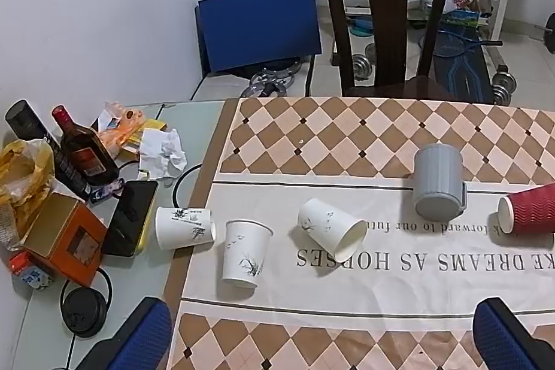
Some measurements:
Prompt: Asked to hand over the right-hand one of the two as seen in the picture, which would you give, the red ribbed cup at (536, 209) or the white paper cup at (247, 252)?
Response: The red ribbed cup

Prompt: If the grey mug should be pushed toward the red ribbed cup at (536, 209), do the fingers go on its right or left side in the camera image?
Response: Left

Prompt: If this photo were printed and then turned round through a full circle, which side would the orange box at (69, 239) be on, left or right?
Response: Left

